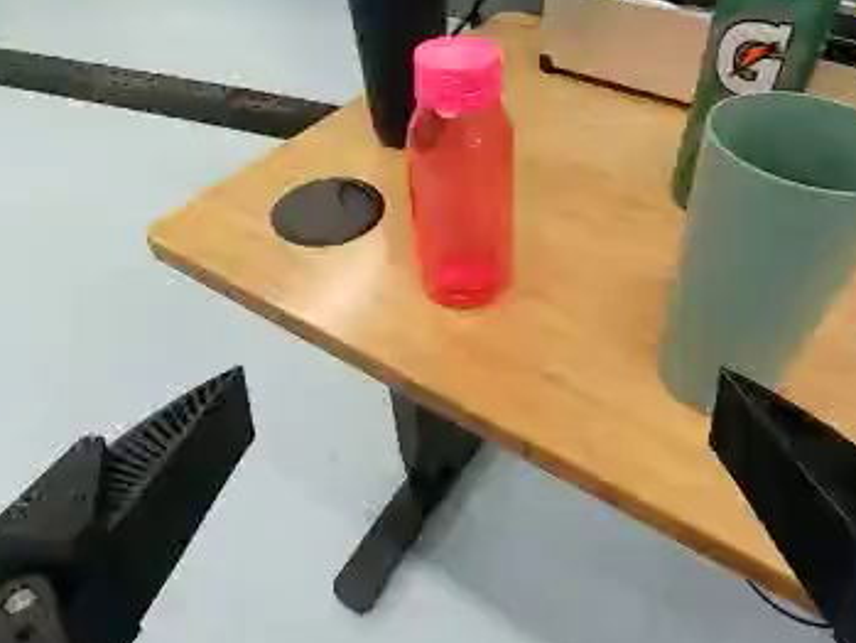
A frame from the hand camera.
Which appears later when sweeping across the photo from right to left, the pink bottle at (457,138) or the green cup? the pink bottle
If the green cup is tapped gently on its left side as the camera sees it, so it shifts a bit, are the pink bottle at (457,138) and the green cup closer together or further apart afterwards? further apart
